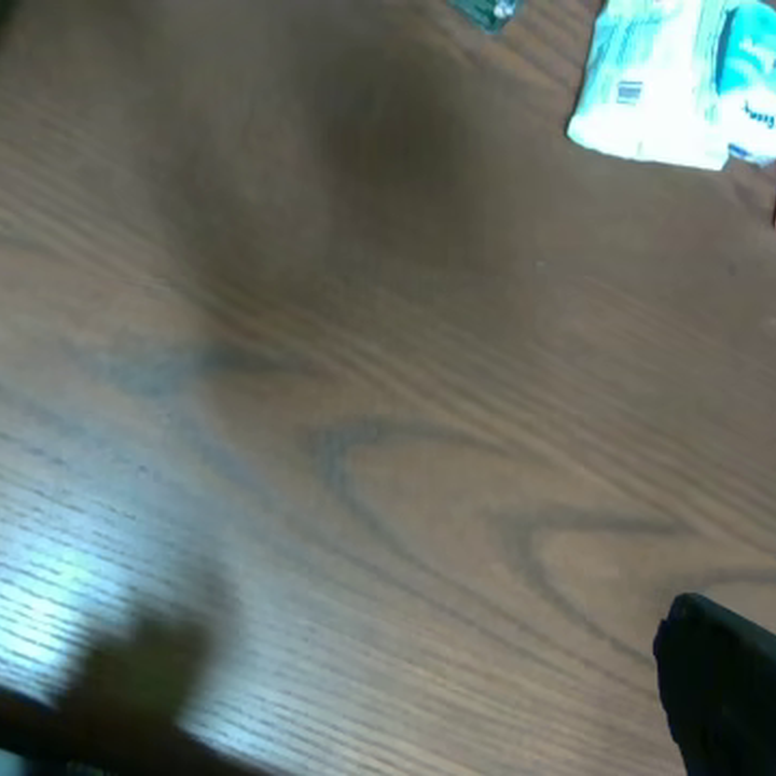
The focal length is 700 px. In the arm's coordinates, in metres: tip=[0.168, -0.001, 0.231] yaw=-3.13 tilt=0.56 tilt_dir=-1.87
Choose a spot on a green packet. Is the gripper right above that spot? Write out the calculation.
Green packet: pixel (770, 42)
Where the gripper would land: (214, 495)
Gap right in the picture ≈ 0.284 m
Gap up in the picture ≈ 0.239 m
Picture right, in the arm's axes = (cos(yaw), sin(yaw)) = (cos(-3.13), sin(-3.13)) = (-1.000, -0.012)
Picture up, in the arm's axes = (-sin(yaw), cos(yaw)) = (0.012, -1.000)
Move = gap right × picture right + gap up × picture up = 0.284 × (-1.000, -0.012) + 0.239 × (0.012, -1.000) = (-0.281, -0.242) m
Goal = tip + move = (0.168, -0.001) + (-0.281, -0.242) = (-0.113, -0.243) m
Length of the move = √((-0.281)² + (-0.242)²) = 0.371 m
Lined up (within 0.02 m)? 0.371 ≥ 0.02, so no
